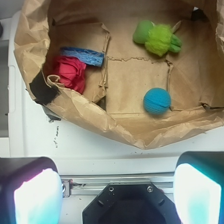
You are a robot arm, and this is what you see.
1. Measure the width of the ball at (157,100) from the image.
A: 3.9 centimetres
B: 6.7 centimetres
A: 3.9 centimetres
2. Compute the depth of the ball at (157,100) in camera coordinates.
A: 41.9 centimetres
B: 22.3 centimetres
B: 22.3 centimetres
